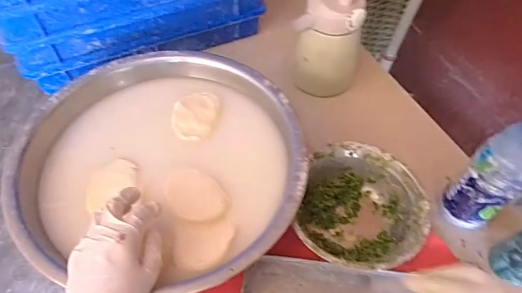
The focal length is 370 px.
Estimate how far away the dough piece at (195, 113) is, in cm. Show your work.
Edges: (171, 116), (219, 116)
Physical size ≈ 7.3 cm
Size in the image = 219 − 171 = 48 px
Distance from the camera = focal length × physical size ÷ size in the image = 370 × 7.3 ÷ 48 = 56.3 cm
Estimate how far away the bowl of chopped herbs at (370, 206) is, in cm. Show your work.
Edges: (294, 221), (430, 220)
Physical size ≈ 19.5 cm
Size in the image = √((430 − 294)² + (221 − 220)²) = 136 px
Distance from the camera = focal length × physical size ÷ size in the image = 370 × 19.5 ÷ 136 = 53.1 cm
